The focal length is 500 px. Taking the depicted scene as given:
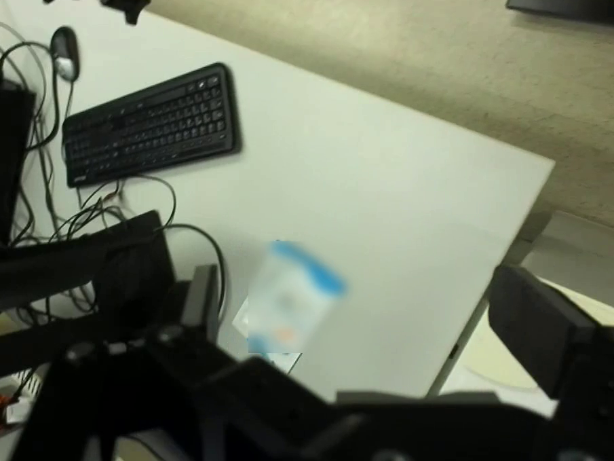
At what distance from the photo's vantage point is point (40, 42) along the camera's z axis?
90.9 centimetres

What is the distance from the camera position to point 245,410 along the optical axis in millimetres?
85

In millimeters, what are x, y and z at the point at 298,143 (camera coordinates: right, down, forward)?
(-13, -120, 689)

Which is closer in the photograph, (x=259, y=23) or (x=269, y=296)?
(x=269, y=296)

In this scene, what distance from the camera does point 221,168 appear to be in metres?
0.745

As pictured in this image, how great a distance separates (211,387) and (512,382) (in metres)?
0.492

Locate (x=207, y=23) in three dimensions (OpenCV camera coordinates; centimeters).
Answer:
(-36.7, -76.1, 180.3)

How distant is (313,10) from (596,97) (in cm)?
84.3

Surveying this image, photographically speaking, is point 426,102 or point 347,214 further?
point 426,102

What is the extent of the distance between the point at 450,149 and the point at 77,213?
655mm

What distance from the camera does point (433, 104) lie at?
1.448 m

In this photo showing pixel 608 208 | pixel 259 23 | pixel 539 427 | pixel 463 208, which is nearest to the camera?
pixel 539 427

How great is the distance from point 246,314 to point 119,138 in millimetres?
363

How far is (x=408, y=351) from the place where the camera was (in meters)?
0.635

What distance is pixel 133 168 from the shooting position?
79.3cm

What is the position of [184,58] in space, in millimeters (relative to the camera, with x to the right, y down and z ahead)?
(-188, -265, 751)

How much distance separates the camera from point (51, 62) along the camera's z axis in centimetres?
87.8

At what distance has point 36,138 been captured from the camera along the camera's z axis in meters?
0.915

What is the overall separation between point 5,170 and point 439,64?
1.135 m

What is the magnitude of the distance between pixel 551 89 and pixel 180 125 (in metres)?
0.999

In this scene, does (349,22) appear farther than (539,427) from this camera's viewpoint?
Yes

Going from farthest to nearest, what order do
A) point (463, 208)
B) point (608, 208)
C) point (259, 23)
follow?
point (259, 23), point (608, 208), point (463, 208)

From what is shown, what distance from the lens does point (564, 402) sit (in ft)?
0.303
